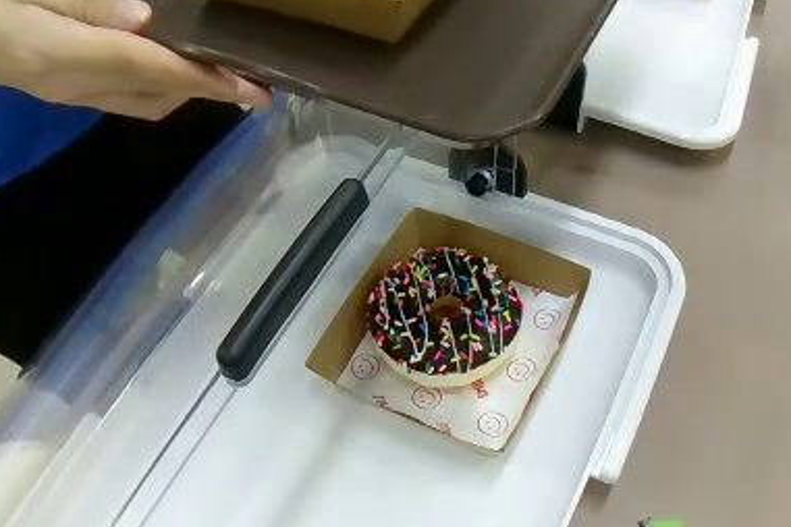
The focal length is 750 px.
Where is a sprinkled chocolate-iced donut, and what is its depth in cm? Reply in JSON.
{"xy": [443, 312], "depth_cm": 44.7}
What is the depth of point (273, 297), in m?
0.265
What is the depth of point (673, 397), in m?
0.453
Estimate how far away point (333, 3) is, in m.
0.330
